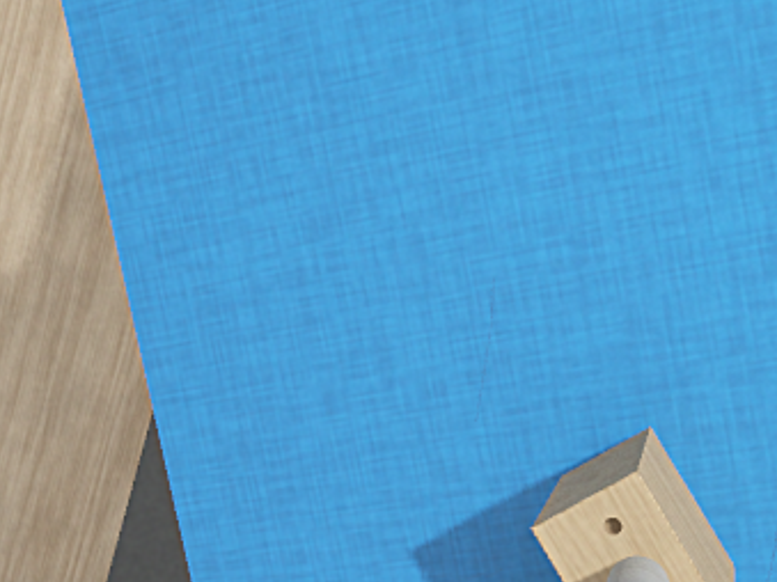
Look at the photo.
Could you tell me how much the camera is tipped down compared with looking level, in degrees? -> 72
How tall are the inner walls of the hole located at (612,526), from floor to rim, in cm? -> 0.5
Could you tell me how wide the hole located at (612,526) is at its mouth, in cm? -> 0.6
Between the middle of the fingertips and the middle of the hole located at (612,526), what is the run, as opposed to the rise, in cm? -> 4.0
